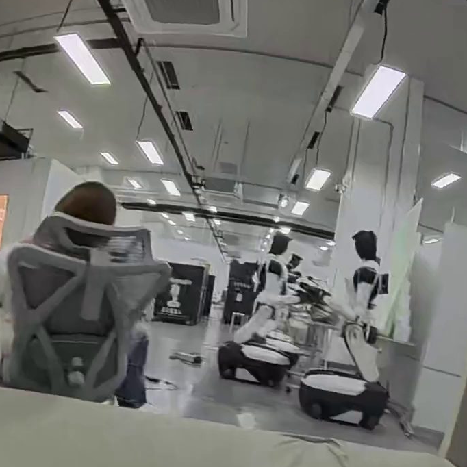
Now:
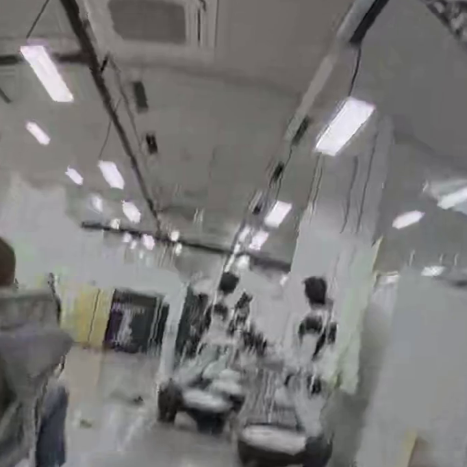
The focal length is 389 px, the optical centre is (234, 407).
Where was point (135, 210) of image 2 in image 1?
[174, 186]
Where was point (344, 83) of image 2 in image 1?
[373, 51]
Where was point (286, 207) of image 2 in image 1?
[325, 174]
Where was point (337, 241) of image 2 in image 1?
[379, 200]
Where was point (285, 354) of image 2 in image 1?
[340, 306]
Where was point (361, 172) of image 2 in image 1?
[397, 135]
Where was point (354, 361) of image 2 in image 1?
[405, 313]
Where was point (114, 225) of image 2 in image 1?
[152, 203]
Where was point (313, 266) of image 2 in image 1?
[359, 224]
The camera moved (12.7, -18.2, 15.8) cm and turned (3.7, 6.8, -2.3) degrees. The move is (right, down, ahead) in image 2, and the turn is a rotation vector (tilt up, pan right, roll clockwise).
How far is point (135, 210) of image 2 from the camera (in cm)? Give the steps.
Match in image 1: (174, 186)
Lens distortion: too large to triangulate
Depth by eye ~ 741.5 cm
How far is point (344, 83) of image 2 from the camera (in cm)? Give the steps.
Match in image 1: (373, 51)
Lens distortion: too large to triangulate
Depth by eye ~ 425.8 cm
